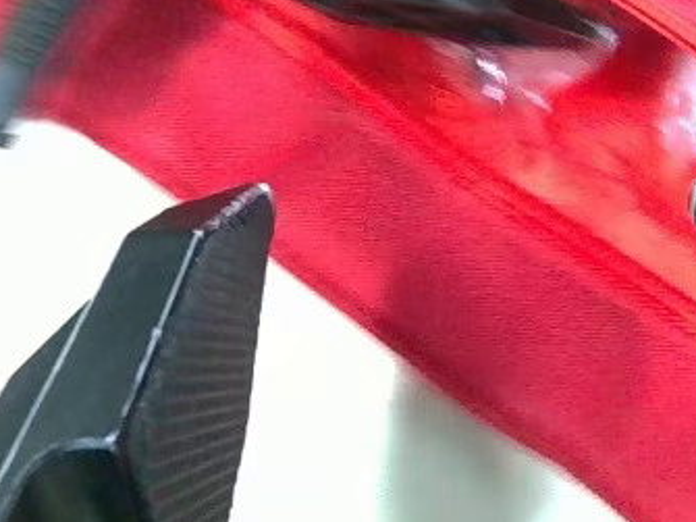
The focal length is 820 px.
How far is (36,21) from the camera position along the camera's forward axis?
122 mm

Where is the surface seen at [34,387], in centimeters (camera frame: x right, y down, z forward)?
(-2.4, 1.0, 6.6)

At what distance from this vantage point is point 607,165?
143 mm

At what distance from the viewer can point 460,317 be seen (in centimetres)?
14.4

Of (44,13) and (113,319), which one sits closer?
(113,319)

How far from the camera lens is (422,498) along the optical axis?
140 millimetres

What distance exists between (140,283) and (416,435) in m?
0.083

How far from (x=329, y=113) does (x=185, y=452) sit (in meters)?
0.094

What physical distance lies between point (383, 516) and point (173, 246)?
80 mm

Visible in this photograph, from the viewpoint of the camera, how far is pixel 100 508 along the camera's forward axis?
0.063 m

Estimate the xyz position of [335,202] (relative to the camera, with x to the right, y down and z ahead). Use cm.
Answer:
(-0.2, -1.1, 15.3)

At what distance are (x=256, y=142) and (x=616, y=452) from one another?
84mm

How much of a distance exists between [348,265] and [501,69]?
0.046 meters

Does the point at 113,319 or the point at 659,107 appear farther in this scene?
the point at 659,107

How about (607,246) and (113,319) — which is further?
(607,246)

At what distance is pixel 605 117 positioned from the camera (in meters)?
0.143

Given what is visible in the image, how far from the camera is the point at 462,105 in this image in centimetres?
15.0

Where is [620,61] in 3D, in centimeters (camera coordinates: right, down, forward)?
(4.9, -3.5, 14.0)

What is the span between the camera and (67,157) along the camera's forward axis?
175mm

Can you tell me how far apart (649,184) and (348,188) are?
0.179 ft

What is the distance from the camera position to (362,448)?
144mm
